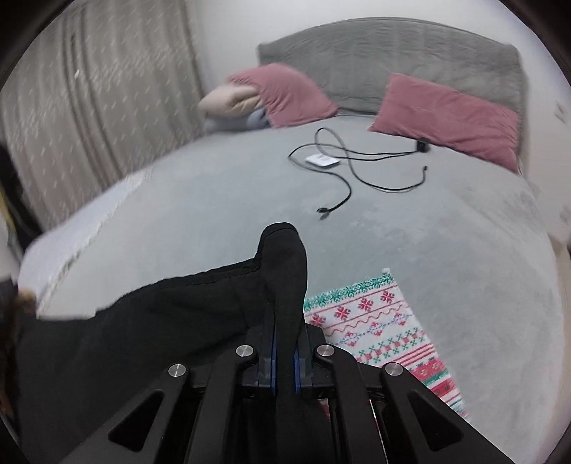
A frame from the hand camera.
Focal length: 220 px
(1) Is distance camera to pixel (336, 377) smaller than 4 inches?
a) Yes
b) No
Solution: a
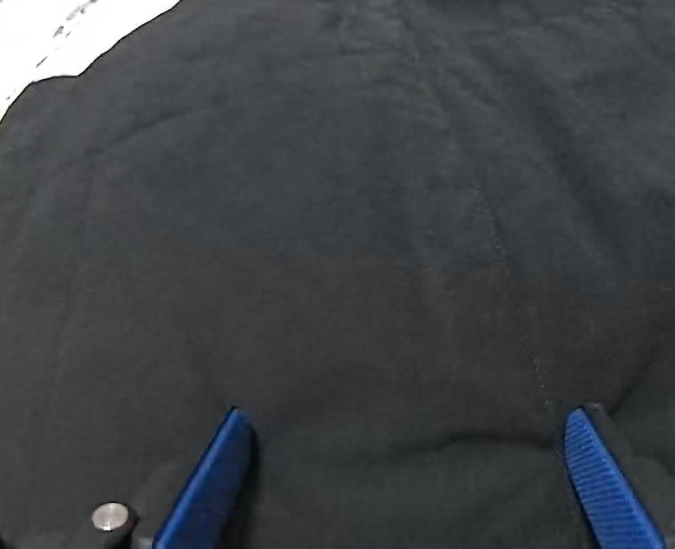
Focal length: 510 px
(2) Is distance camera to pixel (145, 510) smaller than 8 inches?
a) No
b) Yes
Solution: b
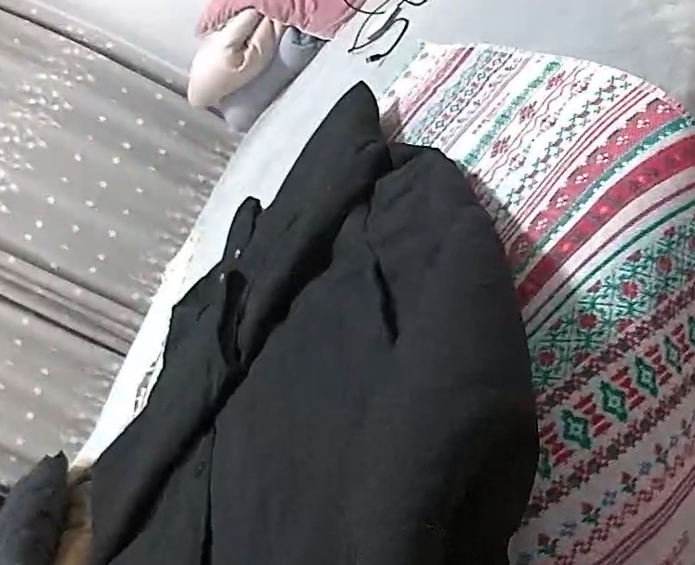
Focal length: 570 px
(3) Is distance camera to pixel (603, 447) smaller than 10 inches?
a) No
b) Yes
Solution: b
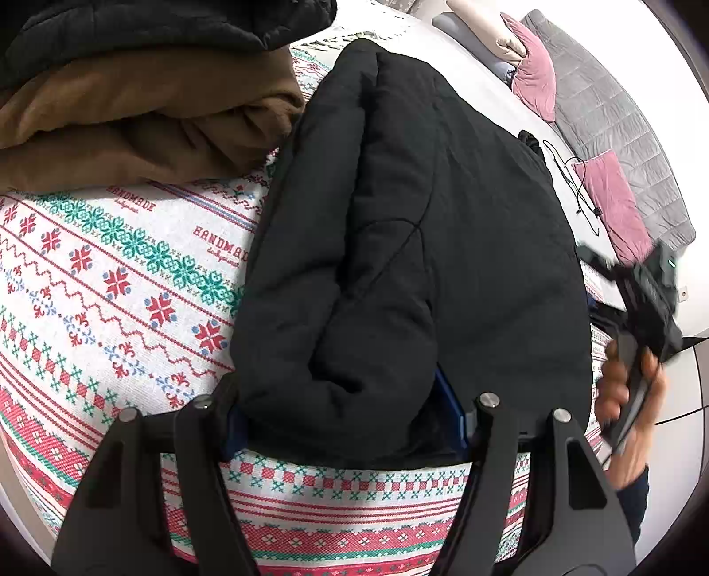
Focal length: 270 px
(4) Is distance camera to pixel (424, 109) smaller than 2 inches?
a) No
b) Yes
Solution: a
